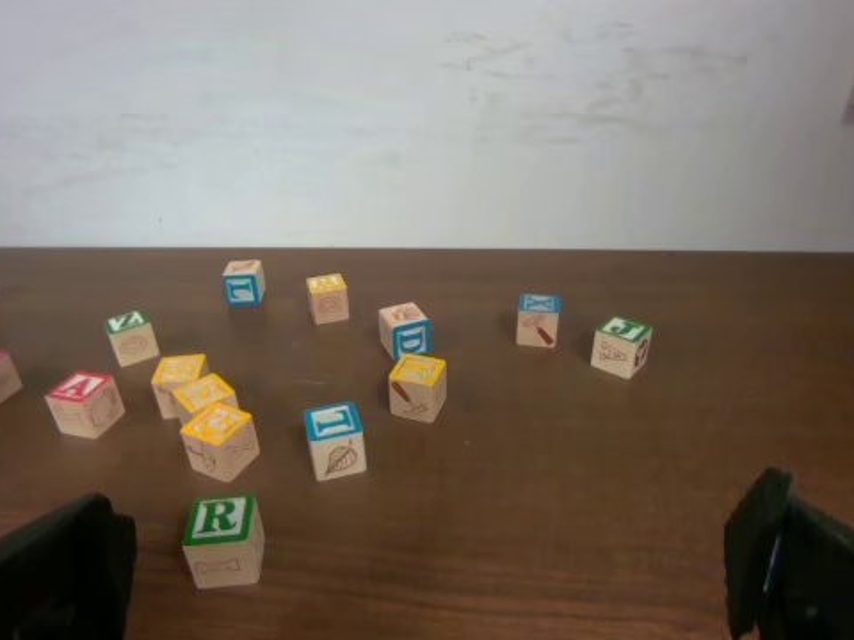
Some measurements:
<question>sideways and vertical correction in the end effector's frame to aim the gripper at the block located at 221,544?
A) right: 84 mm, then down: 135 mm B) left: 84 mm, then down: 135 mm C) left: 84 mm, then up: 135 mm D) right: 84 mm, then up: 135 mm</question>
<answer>B</answer>
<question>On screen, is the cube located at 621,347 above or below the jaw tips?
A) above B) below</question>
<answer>A</answer>
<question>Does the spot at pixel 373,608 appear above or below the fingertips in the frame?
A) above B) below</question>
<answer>B</answer>
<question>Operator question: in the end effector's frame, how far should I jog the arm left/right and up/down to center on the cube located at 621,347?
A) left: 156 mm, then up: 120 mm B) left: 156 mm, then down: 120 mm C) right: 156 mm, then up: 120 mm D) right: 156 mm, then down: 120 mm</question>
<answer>D</answer>
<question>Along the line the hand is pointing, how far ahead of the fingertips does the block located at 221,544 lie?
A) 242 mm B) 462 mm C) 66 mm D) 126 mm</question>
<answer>D</answer>
